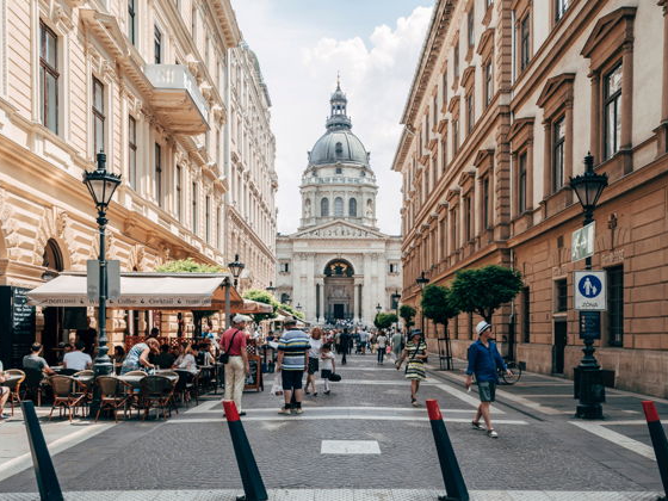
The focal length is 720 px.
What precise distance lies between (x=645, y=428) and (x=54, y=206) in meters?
13.0

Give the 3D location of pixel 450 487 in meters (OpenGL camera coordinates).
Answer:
(1.02, -2.08, -6.31)

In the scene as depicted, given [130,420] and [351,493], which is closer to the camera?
[351,493]

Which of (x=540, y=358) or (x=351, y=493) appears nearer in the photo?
(x=351, y=493)

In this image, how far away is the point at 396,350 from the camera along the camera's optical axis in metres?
29.7

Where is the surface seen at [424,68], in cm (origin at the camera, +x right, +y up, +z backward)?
(606, 1223, -4823)

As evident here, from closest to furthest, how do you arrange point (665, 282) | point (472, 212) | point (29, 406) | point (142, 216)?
point (29, 406), point (665, 282), point (142, 216), point (472, 212)

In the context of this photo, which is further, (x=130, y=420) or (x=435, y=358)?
(x=435, y=358)

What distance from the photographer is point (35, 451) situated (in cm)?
582

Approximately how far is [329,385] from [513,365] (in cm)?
541

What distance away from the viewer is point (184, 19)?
2961 cm

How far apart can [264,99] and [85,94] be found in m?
52.4

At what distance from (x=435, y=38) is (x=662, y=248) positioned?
30.8 meters

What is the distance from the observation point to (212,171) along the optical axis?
3616cm

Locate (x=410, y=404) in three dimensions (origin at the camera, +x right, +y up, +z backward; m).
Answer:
(1.51, -3.03, -14.07)

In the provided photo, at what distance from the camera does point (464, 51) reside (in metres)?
35.6

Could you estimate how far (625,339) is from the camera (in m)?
16.5

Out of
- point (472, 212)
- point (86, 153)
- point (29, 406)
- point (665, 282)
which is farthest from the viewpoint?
point (472, 212)

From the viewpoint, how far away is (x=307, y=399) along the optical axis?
15.4 metres

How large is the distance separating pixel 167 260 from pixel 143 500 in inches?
852

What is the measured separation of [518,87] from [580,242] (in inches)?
584

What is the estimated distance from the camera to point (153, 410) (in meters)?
13.3

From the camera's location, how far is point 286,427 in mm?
10891
